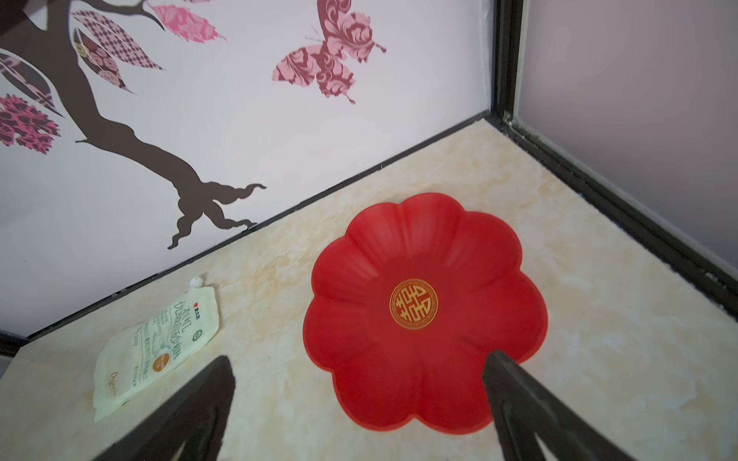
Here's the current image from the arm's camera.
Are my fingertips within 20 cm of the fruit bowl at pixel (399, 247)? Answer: no
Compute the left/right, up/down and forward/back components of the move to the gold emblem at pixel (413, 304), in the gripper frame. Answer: right: 7.1 cm, down: 14.6 cm, forward: 18.1 cm
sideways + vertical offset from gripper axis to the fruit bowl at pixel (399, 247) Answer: right: 6.0 cm, down: 11.1 cm
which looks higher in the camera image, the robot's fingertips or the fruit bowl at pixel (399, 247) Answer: the fruit bowl at pixel (399, 247)
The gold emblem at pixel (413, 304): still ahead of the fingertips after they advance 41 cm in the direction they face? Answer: no
